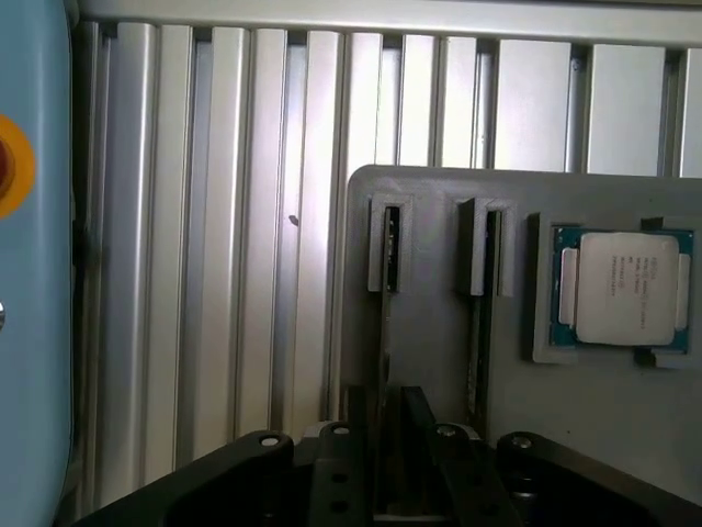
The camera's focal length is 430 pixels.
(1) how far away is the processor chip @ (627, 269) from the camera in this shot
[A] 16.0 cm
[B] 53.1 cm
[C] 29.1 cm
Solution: A
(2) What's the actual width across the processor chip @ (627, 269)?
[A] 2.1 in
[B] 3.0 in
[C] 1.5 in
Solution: C
